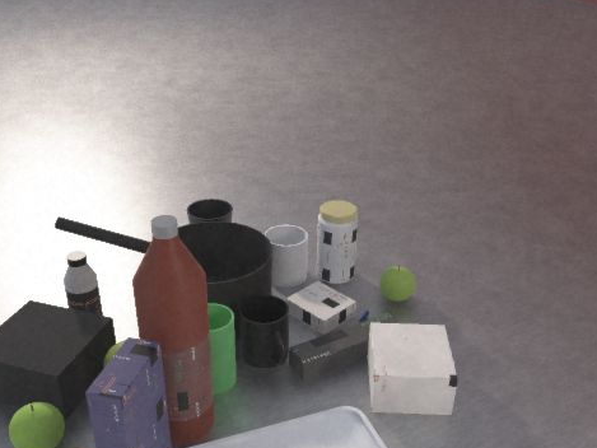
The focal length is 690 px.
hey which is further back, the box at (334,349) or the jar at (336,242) The jar is further.
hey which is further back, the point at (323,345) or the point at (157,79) The point at (157,79) is further.
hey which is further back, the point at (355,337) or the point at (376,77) The point at (376,77) is further.
